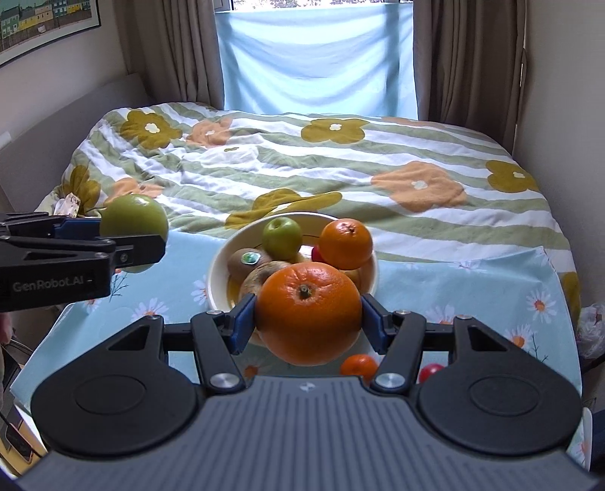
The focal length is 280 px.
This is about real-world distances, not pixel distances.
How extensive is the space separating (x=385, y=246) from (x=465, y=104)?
41.39 inches

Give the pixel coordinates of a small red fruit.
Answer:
(429, 372)

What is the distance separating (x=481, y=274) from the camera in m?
0.322

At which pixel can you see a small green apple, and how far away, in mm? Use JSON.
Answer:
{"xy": [282, 236], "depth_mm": 340}

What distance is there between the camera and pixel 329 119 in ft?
3.819

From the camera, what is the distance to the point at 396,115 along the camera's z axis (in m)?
1.437

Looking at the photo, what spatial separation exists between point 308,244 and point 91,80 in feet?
5.333

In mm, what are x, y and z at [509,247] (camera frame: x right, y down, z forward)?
(484, 37, 542)

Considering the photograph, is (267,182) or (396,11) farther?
(396,11)

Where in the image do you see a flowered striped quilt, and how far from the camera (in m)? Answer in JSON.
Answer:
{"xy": [340, 162], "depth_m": 0.914}

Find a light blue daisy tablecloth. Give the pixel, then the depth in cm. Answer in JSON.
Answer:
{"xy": [473, 287], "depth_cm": 30.9}

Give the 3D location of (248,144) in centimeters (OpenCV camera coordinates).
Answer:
(-22.8, -34.5, 106.4)

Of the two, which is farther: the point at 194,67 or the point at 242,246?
the point at 194,67

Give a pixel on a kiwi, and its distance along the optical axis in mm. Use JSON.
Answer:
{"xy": [248, 261], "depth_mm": 320}

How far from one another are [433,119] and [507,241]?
0.978m

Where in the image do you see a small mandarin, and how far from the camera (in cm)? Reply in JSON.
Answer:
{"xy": [359, 365], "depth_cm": 23.0}

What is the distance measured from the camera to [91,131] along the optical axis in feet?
3.161

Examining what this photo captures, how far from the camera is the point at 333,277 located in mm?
125

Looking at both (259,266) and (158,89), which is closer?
(259,266)

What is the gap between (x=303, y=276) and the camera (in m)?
0.123

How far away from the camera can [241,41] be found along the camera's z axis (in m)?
1.318

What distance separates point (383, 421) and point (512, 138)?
153.3 centimetres

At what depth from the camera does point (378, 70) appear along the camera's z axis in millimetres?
1296
